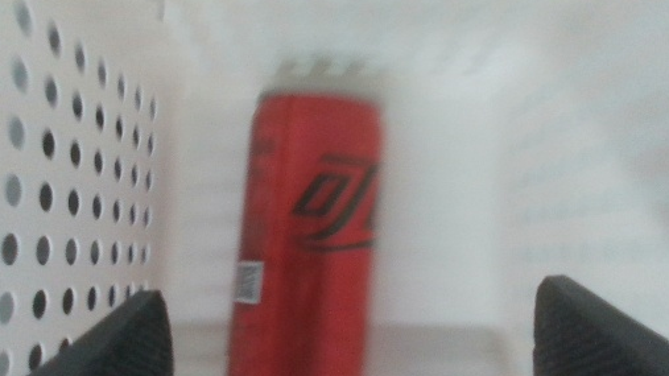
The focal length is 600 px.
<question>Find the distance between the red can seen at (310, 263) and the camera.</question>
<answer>23 centimeters</answer>
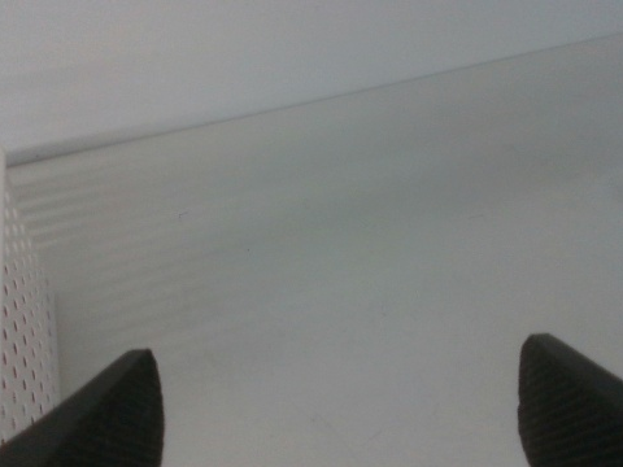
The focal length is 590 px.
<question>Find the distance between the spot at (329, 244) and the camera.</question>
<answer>53 centimeters</answer>
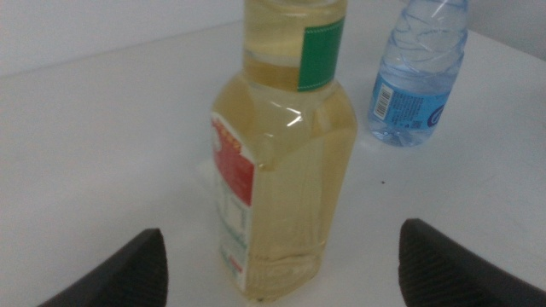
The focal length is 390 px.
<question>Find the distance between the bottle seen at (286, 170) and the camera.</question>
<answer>19 centimeters</answer>
